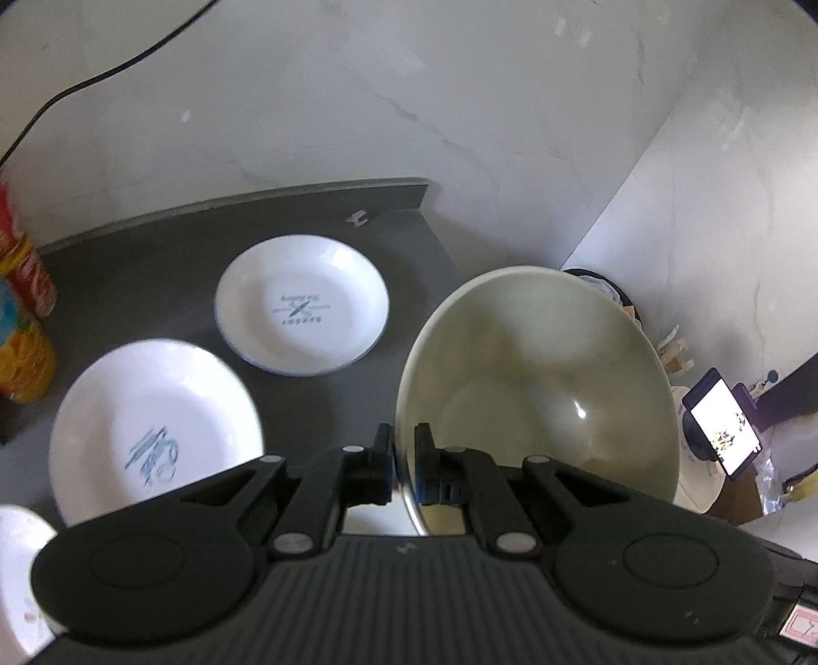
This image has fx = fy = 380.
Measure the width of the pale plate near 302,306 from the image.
Somewhere near 17 cm.
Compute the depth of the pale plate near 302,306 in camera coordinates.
It's roughly 39 cm from the lens.
